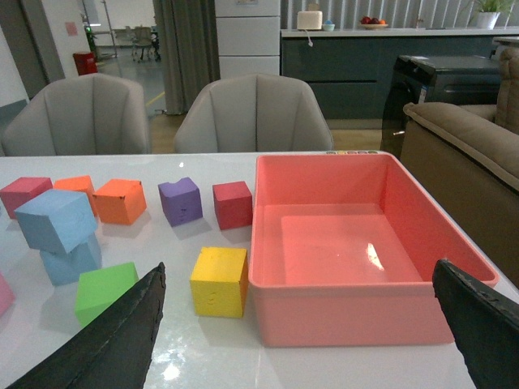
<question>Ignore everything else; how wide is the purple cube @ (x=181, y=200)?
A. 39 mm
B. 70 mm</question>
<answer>B</answer>
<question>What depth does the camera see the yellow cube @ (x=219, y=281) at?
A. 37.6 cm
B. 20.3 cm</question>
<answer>A</answer>
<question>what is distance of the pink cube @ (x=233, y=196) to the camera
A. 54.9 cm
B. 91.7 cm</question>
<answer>A</answer>
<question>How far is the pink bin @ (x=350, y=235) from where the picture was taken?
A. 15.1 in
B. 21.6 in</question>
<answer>B</answer>
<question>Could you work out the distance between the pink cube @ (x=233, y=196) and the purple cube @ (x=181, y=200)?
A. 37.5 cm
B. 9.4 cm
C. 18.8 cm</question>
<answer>B</answer>
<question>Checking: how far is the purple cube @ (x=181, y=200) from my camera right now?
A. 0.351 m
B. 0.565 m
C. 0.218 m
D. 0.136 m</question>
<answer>B</answer>
